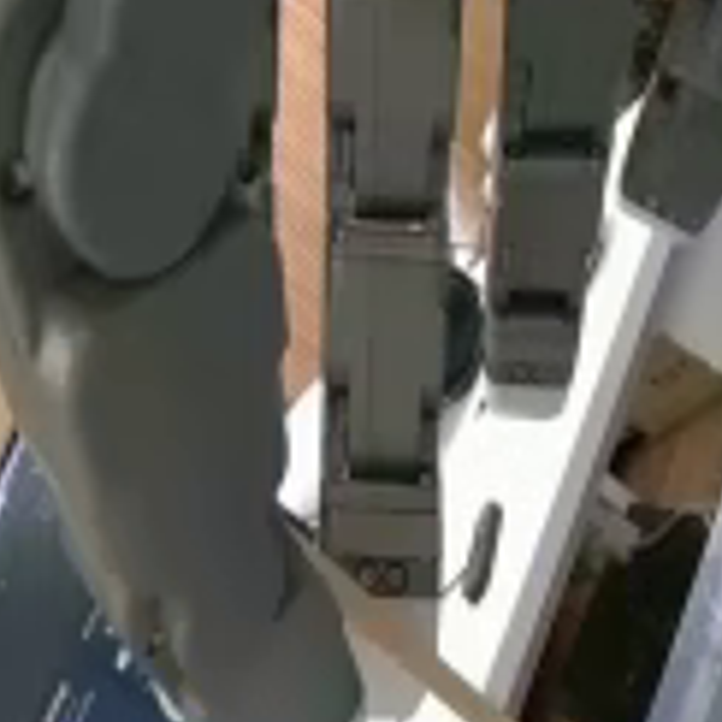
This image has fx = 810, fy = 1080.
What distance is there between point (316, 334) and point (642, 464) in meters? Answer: ~1.01 meters
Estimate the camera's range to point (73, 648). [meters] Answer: ~0.84 meters
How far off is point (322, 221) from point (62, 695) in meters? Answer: ~1.90 meters
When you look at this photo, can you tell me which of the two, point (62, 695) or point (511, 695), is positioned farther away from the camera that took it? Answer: Point (62, 695)
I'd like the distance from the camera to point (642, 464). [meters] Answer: ~2.23 meters
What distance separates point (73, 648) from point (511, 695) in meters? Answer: ~0.51 meters
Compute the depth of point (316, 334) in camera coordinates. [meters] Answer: ~2.57 meters
